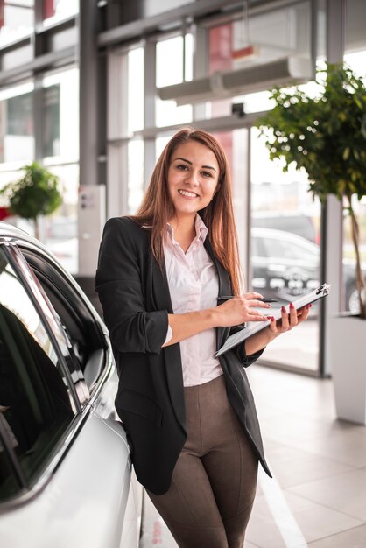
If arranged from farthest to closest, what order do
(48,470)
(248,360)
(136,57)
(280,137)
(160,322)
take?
(136,57), (280,137), (248,360), (160,322), (48,470)

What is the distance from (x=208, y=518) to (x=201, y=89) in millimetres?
5834

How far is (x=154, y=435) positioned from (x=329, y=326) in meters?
3.62

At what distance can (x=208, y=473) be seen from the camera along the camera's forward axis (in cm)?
190

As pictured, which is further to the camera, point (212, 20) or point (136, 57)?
point (136, 57)

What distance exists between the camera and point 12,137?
41.7 feet

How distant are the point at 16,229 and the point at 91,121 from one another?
27.5 feet

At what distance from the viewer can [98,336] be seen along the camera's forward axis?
7.89 feet

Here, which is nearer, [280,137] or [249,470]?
[249,470]

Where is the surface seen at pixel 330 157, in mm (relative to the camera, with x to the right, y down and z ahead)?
(1010, -800, 4941)

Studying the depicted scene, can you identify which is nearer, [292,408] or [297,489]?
[297,489]

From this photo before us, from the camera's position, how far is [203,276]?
1.94 metres

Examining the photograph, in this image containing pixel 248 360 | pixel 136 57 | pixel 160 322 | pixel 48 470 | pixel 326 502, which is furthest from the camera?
pixel 136 57

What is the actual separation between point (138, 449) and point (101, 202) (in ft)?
24.8

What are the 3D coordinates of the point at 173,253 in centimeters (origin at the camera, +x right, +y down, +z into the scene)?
(-2, -5, 193)

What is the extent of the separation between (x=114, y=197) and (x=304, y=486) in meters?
6.68

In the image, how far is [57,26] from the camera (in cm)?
1107

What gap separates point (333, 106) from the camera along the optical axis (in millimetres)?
4777

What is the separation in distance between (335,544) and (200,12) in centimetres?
645

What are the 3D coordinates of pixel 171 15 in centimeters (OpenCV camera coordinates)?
(-14, -303, 846)

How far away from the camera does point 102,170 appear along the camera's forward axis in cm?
993

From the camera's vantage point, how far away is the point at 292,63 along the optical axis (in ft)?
20.2

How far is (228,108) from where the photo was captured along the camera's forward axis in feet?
26.3
